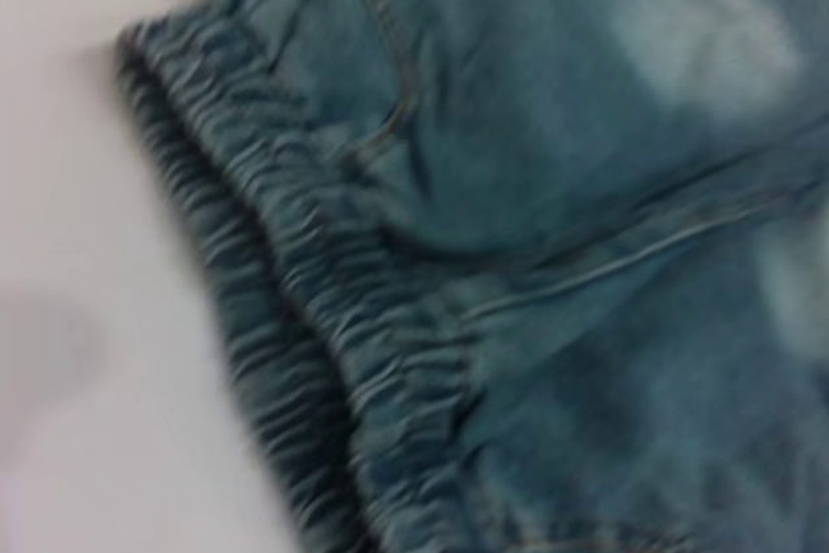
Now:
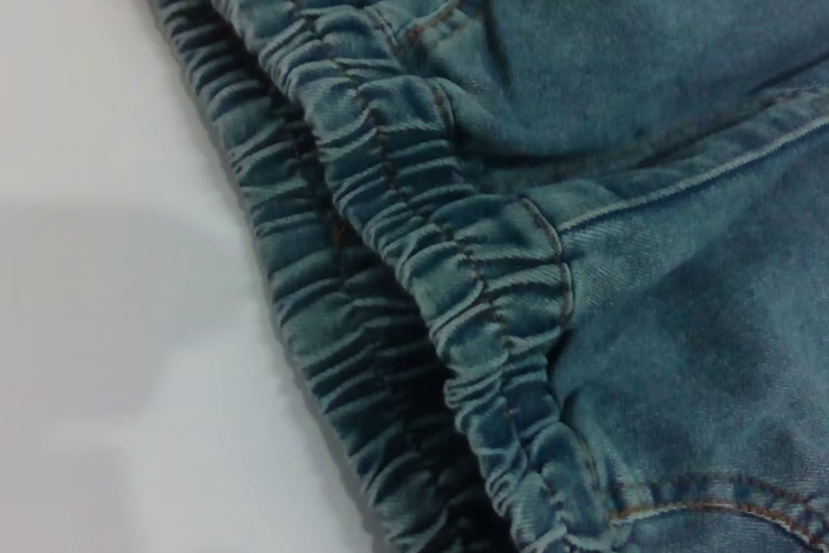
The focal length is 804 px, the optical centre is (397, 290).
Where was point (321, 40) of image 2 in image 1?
[276, 157]
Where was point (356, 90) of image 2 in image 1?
[303, 197]
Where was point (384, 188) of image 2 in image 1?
[323, 275]
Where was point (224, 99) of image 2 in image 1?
[195, 199]
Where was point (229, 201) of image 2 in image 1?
[196, 281]
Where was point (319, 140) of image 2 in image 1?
[271, 236]
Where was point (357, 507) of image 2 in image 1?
[292, 538]
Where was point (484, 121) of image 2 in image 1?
[409, 224]
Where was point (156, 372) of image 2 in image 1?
[128, 420]
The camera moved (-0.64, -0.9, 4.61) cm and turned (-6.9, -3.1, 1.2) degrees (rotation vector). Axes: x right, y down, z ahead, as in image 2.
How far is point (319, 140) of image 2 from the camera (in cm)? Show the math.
In image 1: (271, 236)
Lens distortion: small
With the camera's turn undone = (271, 236) rotated by (6.9, 3.1, -1.2) degrees = (312, 140)
Disparity in x = 312 - 319 = -7 px, too small to triangulate
Depth by eye ~ 19.8 cm
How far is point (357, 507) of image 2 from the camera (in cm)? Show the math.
In image 1: (292, 538)
Lens distortion: small
With the camera's turn undone = (292, 538) rotated by (6.9, 3.1, -1.2) degrees = (342, 436)
Disparity in y = 436 - 507 = -71 px
Pixels from centre = 436 - 290 = 146 px
Depth = (focal length * move down - pixels from centre * move ahead) / disparity = (804 * (-0.9) - 146 * 4.61) / (-71) = (-723.6 - 673.06) / (-71) = -1396.66 / (-71) = 19.7 cm
